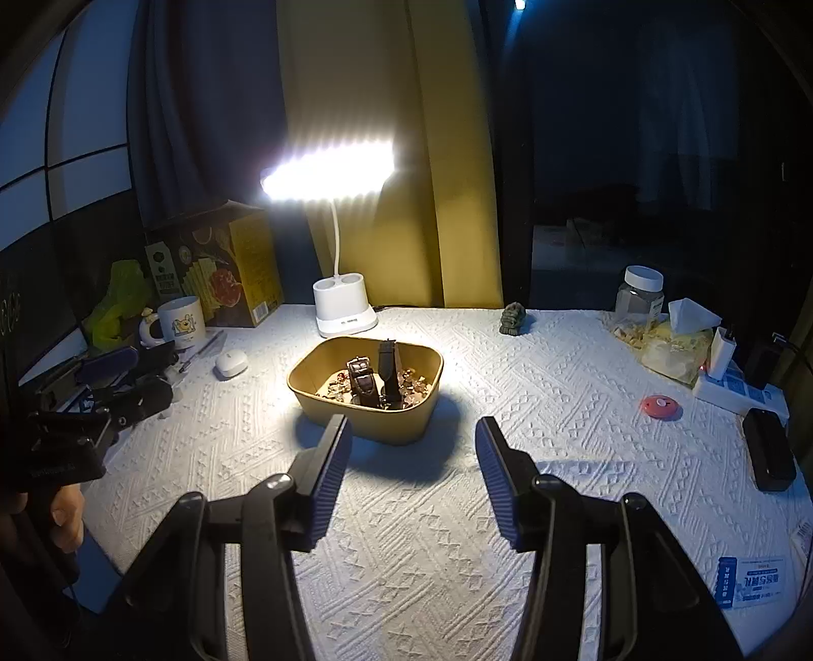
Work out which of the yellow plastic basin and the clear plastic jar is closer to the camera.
the yellow plastic basin

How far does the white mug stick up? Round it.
10 cm

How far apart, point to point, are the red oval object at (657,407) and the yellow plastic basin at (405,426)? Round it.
30 cm

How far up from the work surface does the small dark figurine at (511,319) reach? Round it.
3 cm

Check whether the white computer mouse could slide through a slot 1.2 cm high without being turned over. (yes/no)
no

